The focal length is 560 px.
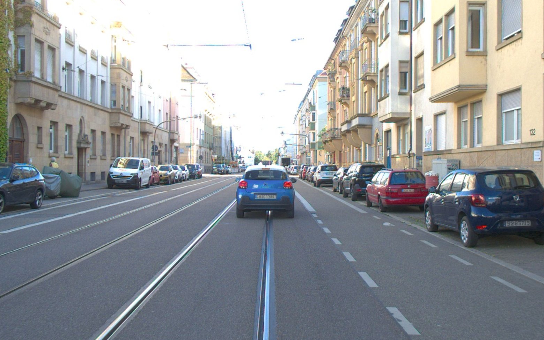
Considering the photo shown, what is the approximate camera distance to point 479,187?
1087 cm

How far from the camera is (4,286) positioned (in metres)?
7.29

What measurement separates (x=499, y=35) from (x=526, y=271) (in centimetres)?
1245

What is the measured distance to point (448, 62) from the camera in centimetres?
2100

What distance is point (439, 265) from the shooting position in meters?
8.99

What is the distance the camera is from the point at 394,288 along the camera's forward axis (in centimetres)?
712

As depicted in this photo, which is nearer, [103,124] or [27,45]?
[27,45]

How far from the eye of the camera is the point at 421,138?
29.7 meters

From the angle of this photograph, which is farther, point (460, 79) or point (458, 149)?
point (458, 149)

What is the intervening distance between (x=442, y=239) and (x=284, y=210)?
16.6 feet

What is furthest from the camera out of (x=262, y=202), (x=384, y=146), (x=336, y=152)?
(x=336, y=152)

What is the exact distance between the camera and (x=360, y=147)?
1905 inches

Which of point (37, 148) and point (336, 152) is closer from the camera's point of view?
point (37, 148)

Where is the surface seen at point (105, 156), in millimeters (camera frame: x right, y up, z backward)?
(-12380, 930, -42354)

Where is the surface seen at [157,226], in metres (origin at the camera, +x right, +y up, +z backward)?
(-2.88, -1.34, -14.27)

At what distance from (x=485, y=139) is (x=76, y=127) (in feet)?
84.2

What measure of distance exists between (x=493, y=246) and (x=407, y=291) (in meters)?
4.75

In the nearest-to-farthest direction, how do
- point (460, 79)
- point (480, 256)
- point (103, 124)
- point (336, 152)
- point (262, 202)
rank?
1. point (480, 256)
2. point (262, 202)
3. point (460, 79)
4. point (103, 124)
5. point (336, 152)

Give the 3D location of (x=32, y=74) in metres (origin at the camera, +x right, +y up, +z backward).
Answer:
(-11.53, 4.40, -27.54)

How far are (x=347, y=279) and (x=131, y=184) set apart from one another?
2960 centimetres

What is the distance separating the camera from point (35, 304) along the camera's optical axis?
6341 mm

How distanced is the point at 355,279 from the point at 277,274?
1.16 metres

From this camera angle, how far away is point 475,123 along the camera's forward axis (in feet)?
70.3
